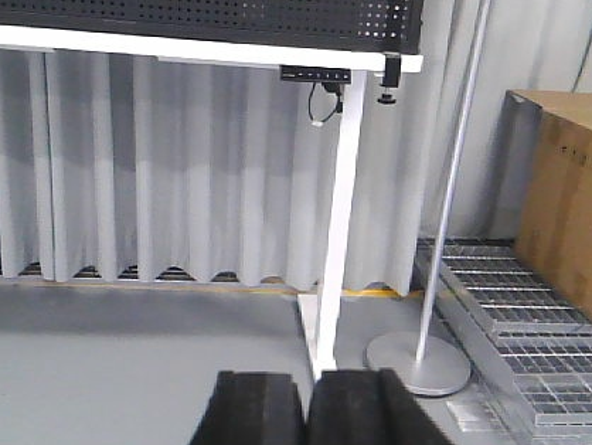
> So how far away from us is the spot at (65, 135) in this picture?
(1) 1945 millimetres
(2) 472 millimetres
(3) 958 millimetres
(1)
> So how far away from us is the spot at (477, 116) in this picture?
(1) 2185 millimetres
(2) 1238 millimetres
(1)
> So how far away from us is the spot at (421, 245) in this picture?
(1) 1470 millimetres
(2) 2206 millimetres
(2)
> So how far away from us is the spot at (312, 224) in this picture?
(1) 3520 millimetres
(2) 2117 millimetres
(2)
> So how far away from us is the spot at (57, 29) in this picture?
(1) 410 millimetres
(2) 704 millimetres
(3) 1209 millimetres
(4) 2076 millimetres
(3)
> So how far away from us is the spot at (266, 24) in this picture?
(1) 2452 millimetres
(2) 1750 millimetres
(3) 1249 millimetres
(3)
